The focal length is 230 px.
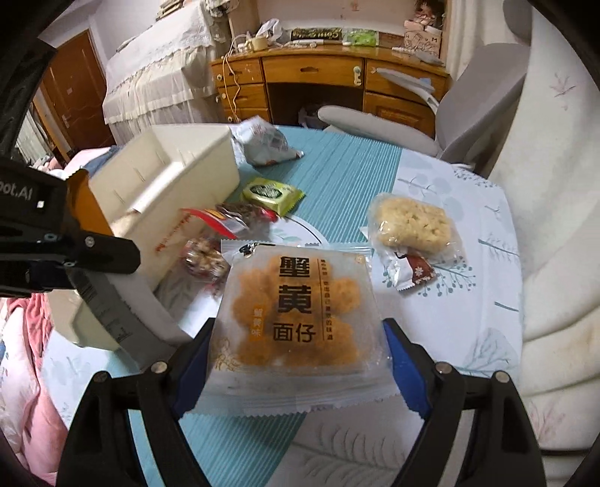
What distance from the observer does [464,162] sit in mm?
386

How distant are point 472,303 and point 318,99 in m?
1.597

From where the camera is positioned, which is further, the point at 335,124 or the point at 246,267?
the point at 335,124

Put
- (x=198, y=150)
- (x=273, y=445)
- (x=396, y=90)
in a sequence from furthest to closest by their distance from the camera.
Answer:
(x=396, y=90), (x=198, y=150), (x=273, y=445)

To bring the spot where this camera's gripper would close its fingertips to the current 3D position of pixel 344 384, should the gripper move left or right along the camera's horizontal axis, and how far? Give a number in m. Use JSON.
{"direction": "right", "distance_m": 0.017}

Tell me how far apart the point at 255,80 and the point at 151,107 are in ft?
2.846

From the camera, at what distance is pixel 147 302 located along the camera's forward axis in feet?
0.347

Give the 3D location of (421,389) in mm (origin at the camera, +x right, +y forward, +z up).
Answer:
(43, 64, -47)

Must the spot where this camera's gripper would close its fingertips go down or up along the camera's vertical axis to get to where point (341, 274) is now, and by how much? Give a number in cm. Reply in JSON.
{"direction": "up", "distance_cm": 2.8}

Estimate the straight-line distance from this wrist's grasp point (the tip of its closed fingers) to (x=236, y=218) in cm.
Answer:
13.9

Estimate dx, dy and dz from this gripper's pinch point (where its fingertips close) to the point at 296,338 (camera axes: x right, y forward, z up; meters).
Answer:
(-0.003, -0.032, 0.001)

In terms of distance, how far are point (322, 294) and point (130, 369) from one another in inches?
9.68

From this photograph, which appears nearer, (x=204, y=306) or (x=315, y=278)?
(x=315, y=278)

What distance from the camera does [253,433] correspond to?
0.514 feet

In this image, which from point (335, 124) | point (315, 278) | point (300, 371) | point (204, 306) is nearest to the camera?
point (300, 371)

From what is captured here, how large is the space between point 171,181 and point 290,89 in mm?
1298

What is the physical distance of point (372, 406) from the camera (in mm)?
162

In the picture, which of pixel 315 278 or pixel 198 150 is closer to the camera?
pixel 315 278

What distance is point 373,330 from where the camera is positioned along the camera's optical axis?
10.3 cm

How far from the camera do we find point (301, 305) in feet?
0.356

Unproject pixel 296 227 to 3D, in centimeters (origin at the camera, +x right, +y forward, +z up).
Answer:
(-0.6, 26.3, 3.5)

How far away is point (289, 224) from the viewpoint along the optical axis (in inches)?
10.46

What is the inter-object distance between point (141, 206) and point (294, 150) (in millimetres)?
276

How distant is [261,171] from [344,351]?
29.6 centimetres

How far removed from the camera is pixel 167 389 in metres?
0.061

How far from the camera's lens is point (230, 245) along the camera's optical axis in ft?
0.490

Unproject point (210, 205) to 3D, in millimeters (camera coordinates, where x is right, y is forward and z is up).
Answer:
(-115, 268, 67)
